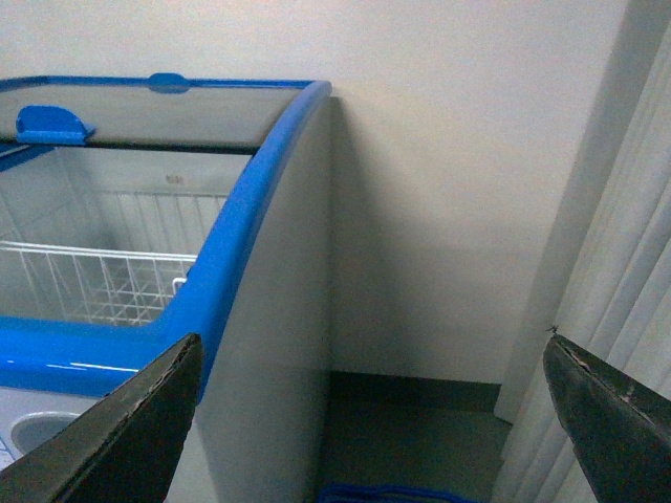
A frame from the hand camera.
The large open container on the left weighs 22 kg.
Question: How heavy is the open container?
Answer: The open container weighs 22 kg.

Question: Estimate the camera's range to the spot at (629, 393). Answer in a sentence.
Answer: The spot at (629, 393) sits about 76 mm away.

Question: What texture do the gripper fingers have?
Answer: They have fine parallel ridges along them.

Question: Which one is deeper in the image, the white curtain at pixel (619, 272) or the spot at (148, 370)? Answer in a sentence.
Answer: The white curtain at pixel (619, 272) is further.

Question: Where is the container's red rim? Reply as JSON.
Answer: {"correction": "The container's rim is blue, not red.", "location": "left side of the photo"}

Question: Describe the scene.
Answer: A large pale grey container with a thick blue rim stands open on the left, against a plain, light wall. Pale folds of what looks like a curtain hang on the right, above a dark floor. Two dark gripper fingers reach in from the lower left and right.

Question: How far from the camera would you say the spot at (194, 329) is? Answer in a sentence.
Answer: The depth is 236 mm.

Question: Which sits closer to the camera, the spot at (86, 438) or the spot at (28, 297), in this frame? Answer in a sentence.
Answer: That would be the spot at (86, 438).

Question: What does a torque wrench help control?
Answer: How tightly a fastener is turned

